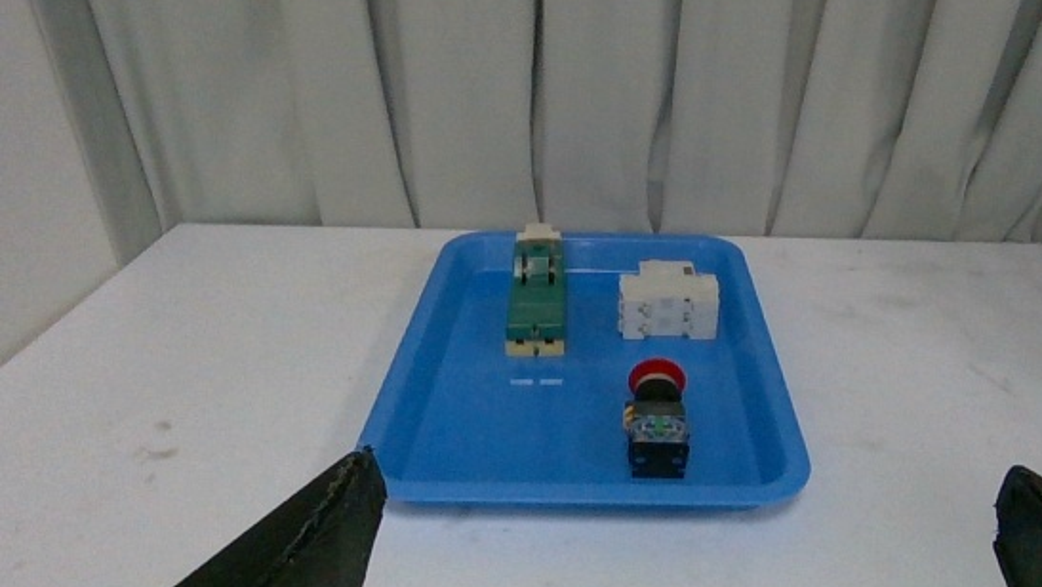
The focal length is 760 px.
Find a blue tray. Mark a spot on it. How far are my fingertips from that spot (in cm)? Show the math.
Where the fingertips would meet: at (676, 459), depth ≈ 10.2 cm
Blue tray: at (460, 424), depth ≈ 50.4 cm
Ahead = object depth − fingertip depth = 50.4 − 10.2 = 40.2 cm
Right of the fingertips ≈ -10.8 cm
Down from the fingertips ≈ 6.1 cm
Distance = √(ahead² + right² + down²) = √(40.2² + (-10.8)² + 6.1²) = 42.1 cm
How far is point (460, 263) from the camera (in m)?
0.647
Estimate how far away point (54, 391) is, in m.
0.529
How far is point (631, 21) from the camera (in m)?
0.617
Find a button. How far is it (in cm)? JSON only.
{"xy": [658, 416], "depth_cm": 46.1}
